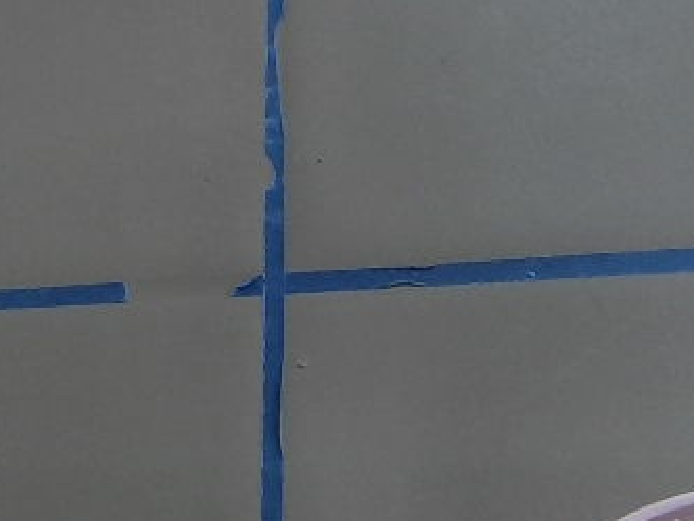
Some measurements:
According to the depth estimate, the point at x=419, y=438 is 413mm from the camera.
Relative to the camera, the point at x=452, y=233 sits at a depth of 433mm.
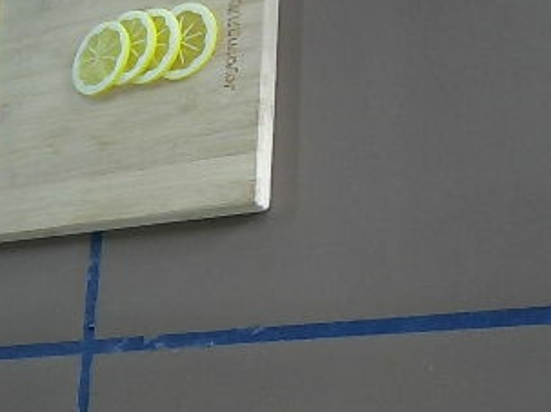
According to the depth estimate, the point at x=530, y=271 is 463mm from the camera.
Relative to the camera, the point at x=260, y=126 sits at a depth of 561mm.
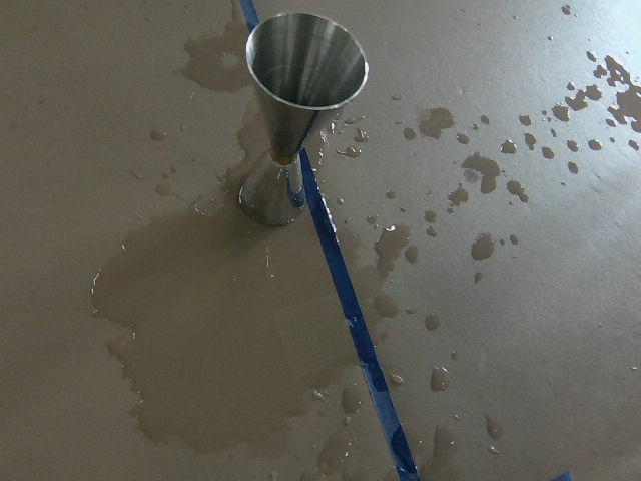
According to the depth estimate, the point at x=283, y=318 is 259mm from the camera.
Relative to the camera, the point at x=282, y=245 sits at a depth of 275mm.
